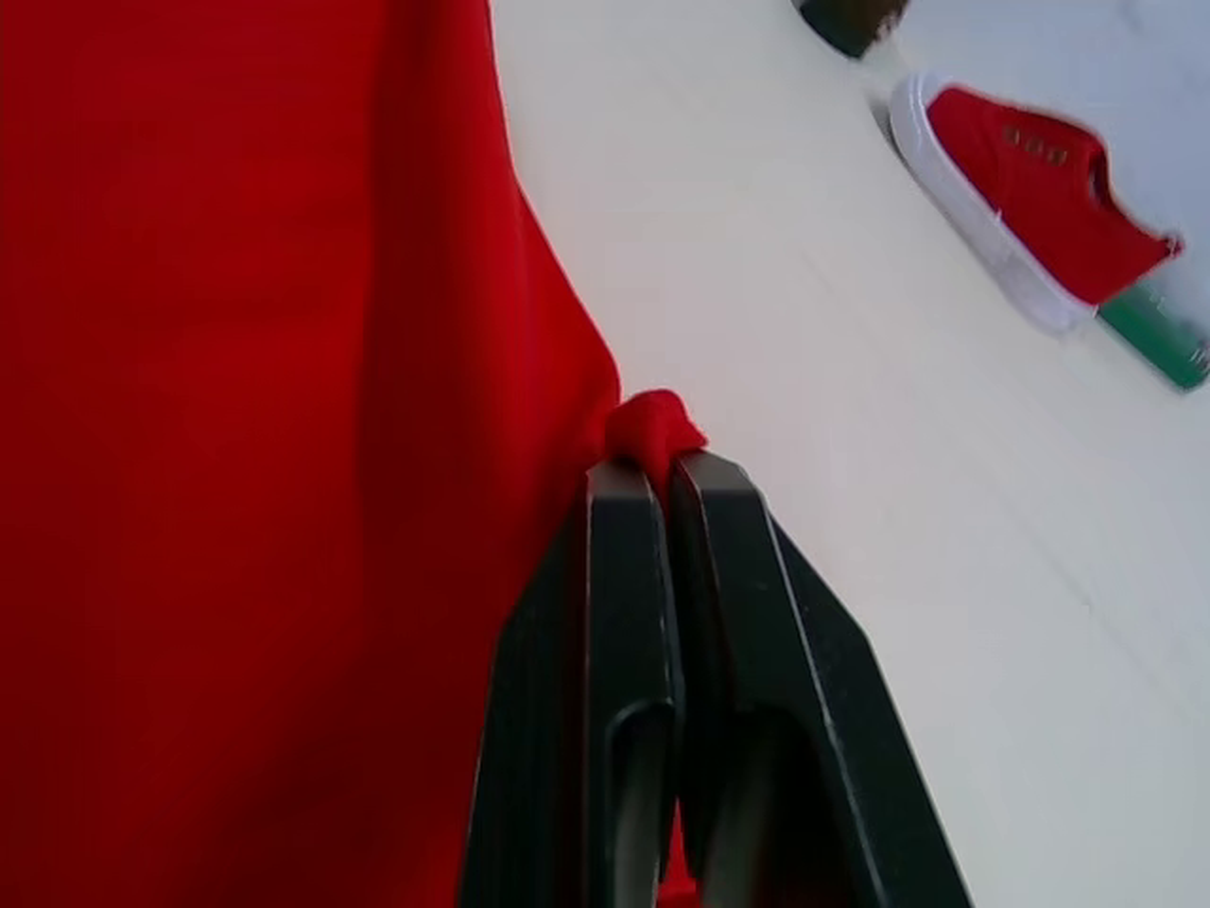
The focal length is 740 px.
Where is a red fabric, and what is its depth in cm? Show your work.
Pixel: (1040, 169)
Edge pixels: (1004, 218), (1097, 139)
Size in the image = √((1097 − 1004)² + (218 − 139)²) = 122 px
True size ≈ 6.0 cm
Distance = focal length × true size / size in the image = 740 × 6.0 / 122 = 36.4 cm
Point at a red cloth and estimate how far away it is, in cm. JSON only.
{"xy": [309, 383], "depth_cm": 12.6}
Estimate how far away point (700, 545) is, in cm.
6.9
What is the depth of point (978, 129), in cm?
38.3
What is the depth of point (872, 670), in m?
0.062
